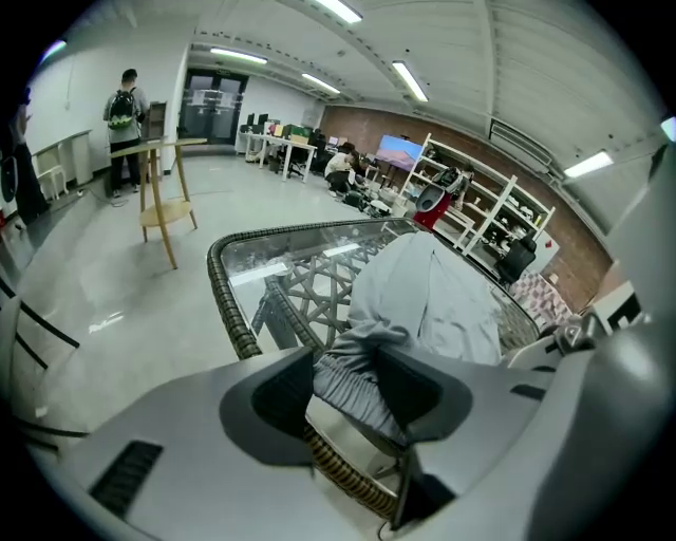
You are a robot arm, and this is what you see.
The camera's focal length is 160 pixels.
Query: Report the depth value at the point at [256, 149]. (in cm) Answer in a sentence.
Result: Seen from the camera, the point at [256, 149] lies at a depth of 332.5 cm.
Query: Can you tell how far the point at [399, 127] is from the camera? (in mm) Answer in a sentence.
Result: From the viewpoint of this photo, the point at [399, 127] is 3371 mm away.
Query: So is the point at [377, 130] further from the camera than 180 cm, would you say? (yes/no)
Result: yes
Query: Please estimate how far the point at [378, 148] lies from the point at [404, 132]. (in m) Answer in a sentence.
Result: As the crow flies, the point at [378, 148] to the point at [404, 132] is 0.861 m.
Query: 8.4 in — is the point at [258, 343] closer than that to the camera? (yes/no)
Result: yes
